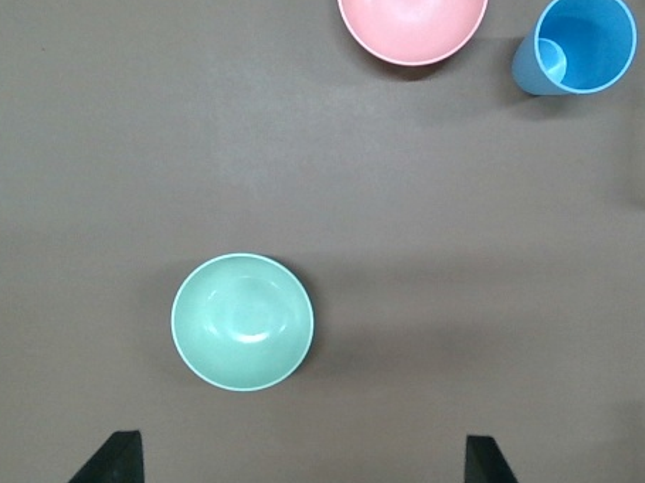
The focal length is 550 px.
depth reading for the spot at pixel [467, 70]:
53.8 cm
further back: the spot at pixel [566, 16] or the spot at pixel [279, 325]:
The spot at pixel [279, 325]
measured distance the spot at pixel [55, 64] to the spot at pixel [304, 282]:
32.8 cm
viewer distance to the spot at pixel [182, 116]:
55.4 cm
